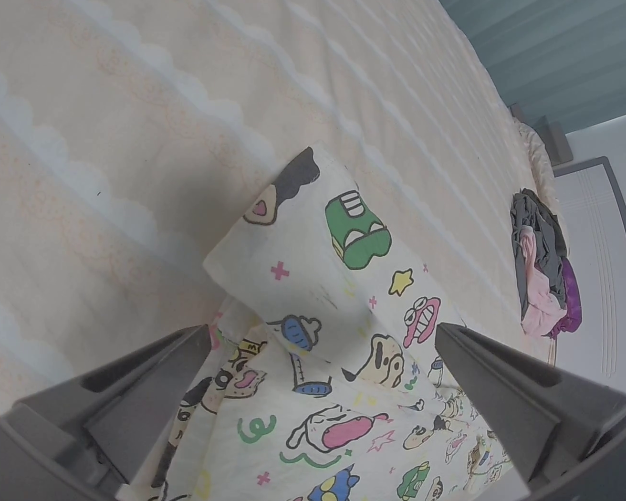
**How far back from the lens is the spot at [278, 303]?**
114 mm

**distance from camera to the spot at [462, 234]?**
290 mm

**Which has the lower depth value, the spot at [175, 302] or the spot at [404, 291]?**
the spot at [175, 302]

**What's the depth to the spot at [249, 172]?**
135 mm

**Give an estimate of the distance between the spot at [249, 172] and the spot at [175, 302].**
79 mm

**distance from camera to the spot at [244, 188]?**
133 mm

